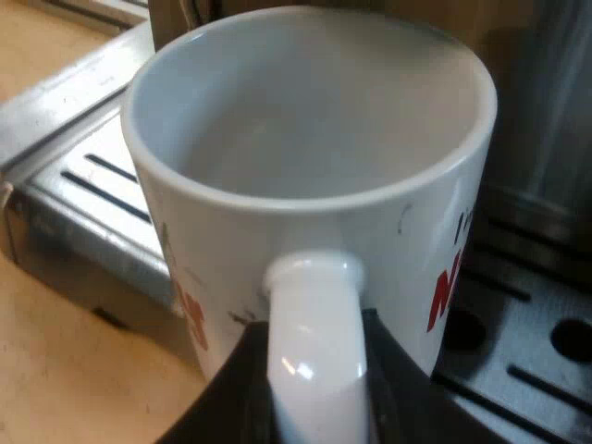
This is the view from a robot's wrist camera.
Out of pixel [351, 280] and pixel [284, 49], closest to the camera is pixel [351, 280].
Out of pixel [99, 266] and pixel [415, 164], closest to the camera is pixel [415, 164].
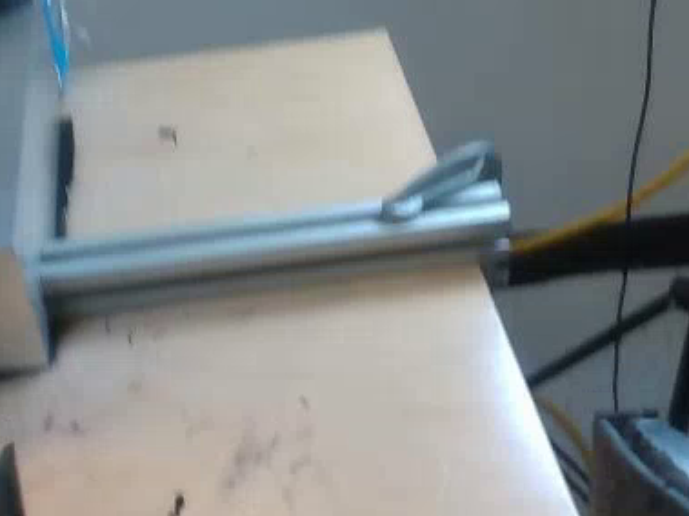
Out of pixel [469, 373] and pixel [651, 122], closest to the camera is pixel [469, 373].
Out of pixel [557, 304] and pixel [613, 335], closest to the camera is pixel [613, 335].
